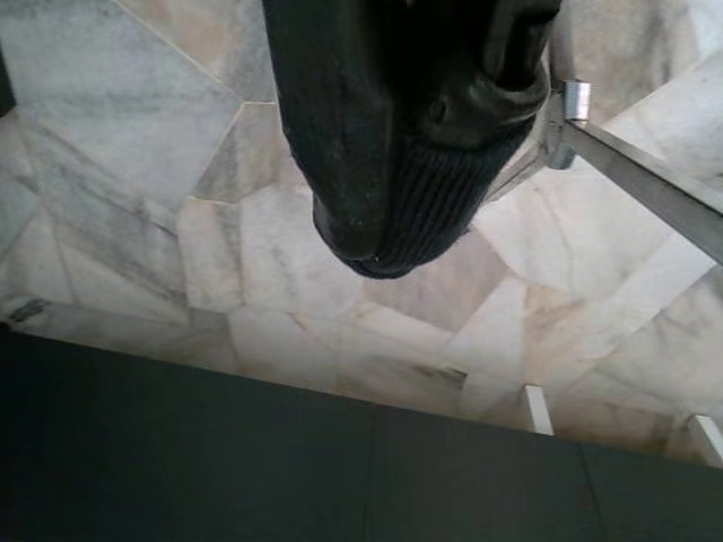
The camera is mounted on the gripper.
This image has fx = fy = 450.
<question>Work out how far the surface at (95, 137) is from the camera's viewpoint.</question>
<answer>Somewhere near 82.5 centimetres.</answer>
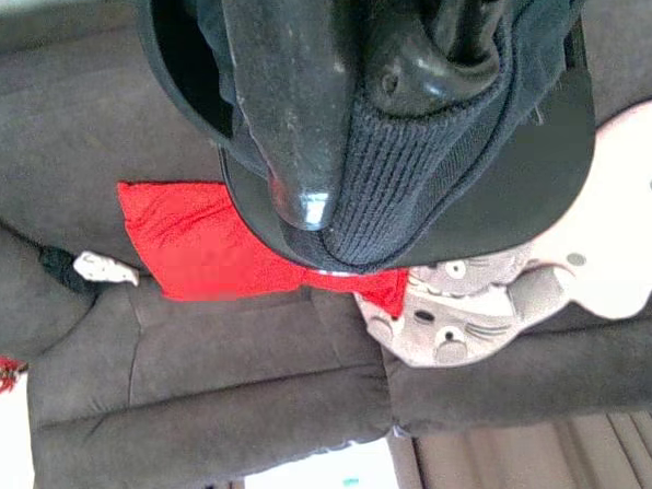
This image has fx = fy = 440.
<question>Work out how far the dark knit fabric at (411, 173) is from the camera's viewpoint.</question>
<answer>Somewhere near 7.1 centimetres.</answer>
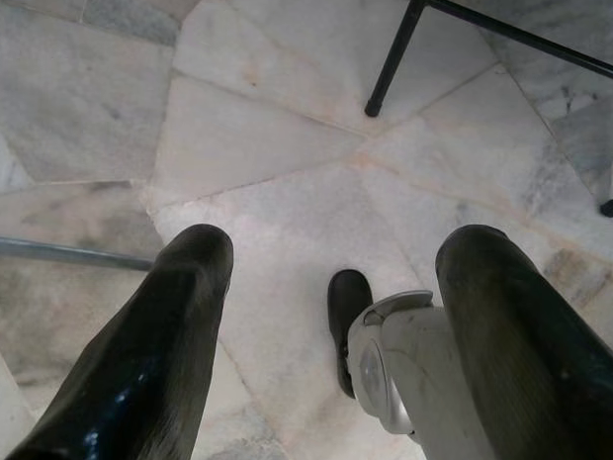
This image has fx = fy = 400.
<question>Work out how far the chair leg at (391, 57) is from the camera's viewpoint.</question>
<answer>Somewhere near 54.8 centimetres.</answer>
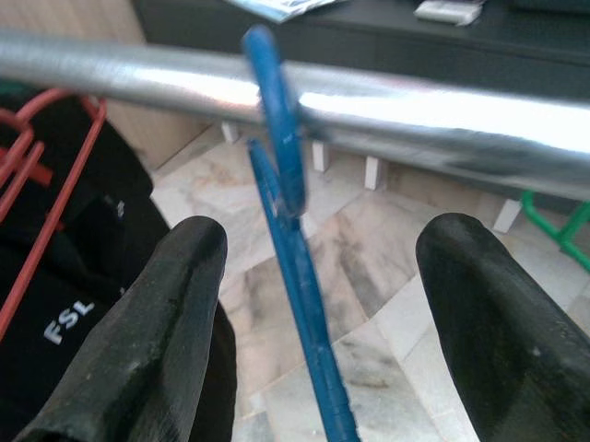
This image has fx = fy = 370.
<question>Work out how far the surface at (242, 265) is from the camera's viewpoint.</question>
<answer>Somewhere near 105.0 centimetres.</answer>
